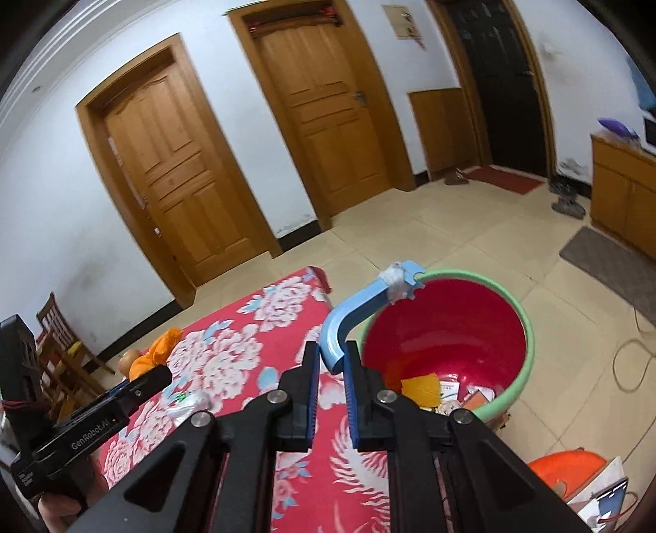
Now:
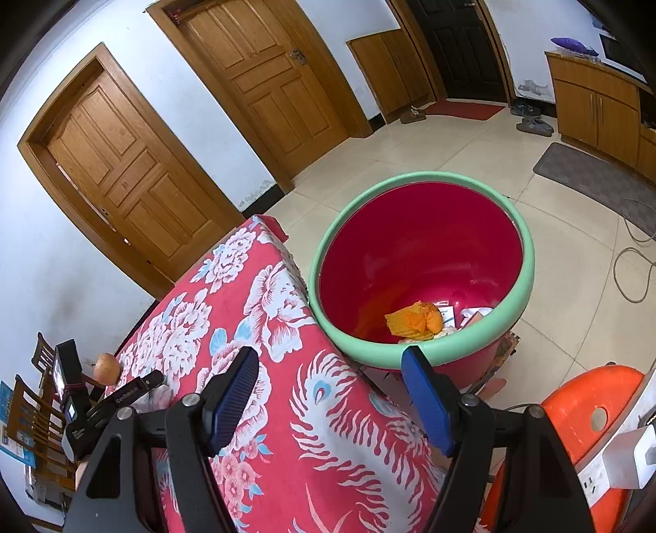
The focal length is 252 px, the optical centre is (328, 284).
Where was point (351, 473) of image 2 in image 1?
[372, 497]
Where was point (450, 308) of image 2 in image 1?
[456, 384]
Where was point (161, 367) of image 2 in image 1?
[200, 383]
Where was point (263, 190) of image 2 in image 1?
[303, 222]
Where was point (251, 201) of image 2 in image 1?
[289, 231]
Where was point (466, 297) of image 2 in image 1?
[474, 375]
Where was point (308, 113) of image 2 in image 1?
[359, 157]
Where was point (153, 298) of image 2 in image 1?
[172, 297]
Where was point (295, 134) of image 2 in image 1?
[343, 174]
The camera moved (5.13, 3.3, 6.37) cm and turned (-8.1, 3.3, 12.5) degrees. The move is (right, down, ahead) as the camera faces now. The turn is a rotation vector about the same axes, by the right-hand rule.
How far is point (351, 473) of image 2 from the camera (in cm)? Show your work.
In image 1: (372, 497)
Lens distortion: too large to triangulate
Estimated depth ≈ 12.5 cm
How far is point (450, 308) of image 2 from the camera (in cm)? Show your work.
In image 1: (456, 384)
Lens distortion: too large to triangulate
Estimated depth ≈ 41.0 cm
